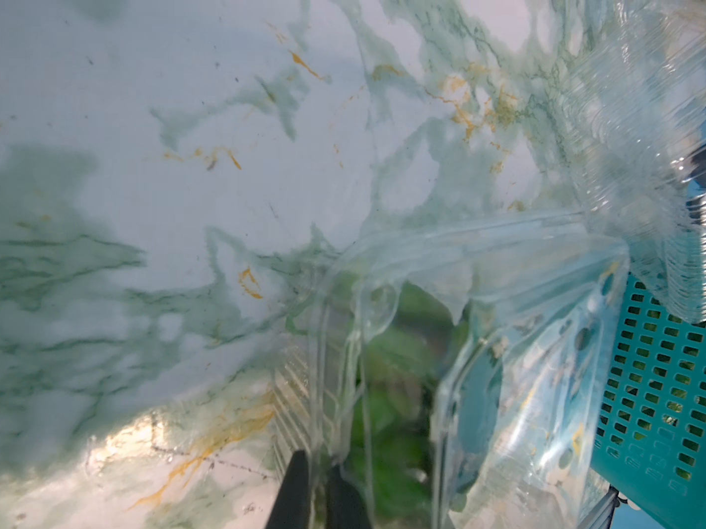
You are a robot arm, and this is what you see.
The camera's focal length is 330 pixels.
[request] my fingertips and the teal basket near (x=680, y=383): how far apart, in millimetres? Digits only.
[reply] 334
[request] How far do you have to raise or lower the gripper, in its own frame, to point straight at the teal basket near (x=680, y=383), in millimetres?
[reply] down by 99
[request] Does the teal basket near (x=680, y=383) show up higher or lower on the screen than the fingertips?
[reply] higher
